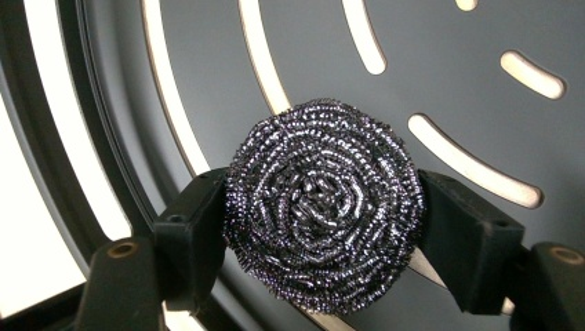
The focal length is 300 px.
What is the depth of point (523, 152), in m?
0.114
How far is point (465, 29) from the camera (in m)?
0.114
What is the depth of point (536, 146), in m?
0.113
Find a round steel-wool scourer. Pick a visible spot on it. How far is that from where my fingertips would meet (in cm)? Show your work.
Where the fingertips would meet: pixel (315, 182), depth ≈ 11.2 cm
Round steel-wool scourer: pixel (326, 196), depth ≈ 7.8 cm
Ahead = object depth - fingertip depth = 7.8 - 11.2 = -3.4 cm
Right of the fingertips ≈ 0.0 cm
Down from the fingertips ≈ 0.2 cm
Distance = √(ahead² + right² + down²) = √((-3.4)² + 0.0² + 0.2²) = 3.4 cm
